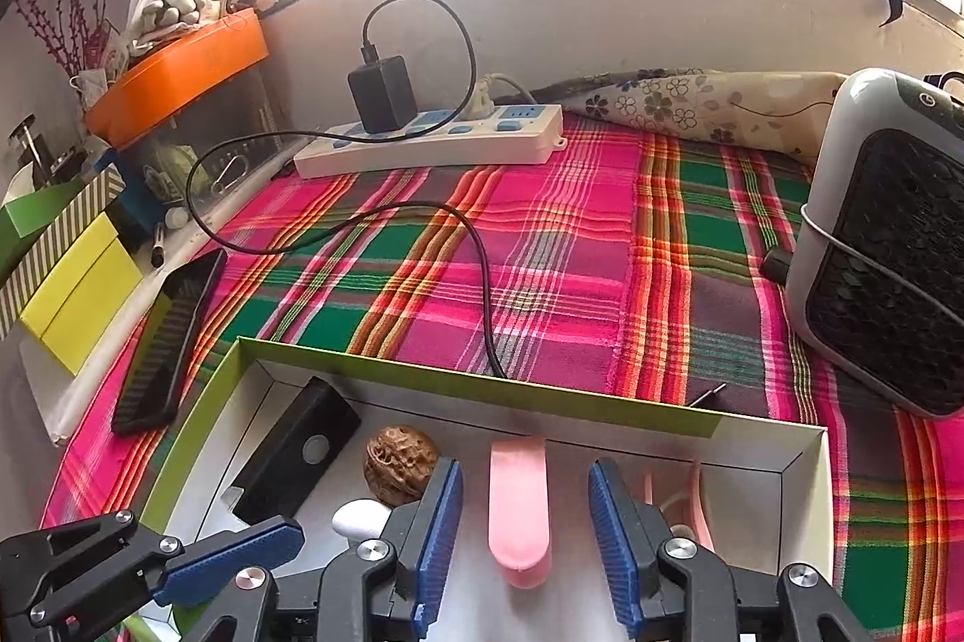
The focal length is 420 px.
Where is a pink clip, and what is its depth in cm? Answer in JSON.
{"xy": [518, 533], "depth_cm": 11.2}
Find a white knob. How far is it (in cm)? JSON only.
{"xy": [360, 521], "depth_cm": 12.0}
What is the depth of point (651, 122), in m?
0.301
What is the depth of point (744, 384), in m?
0.160
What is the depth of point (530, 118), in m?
0.291
